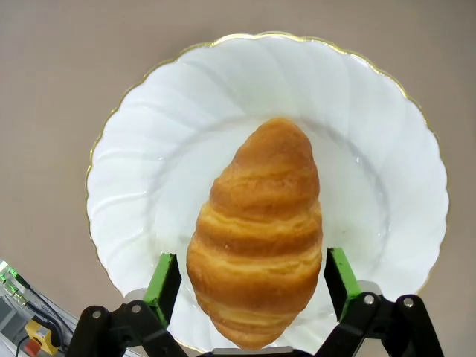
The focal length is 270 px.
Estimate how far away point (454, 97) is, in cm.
11.3
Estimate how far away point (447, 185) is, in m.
0.130
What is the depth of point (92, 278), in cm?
19.4
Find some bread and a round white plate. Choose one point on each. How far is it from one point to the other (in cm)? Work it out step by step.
Bread: at (260, 224), depth: about 11.1 cm
Round white plate: at (149, 149), depth: about 13.4 cm
Difference across the image: about 6.6 cm
Depth difference = 13.4 - 11.1 = 2.3 cm
Straight-line distance = sqrt(difference across the image^2 + depth difference^2) = sqrt(6.6^2 + 2.3^2) = 7.0 cm
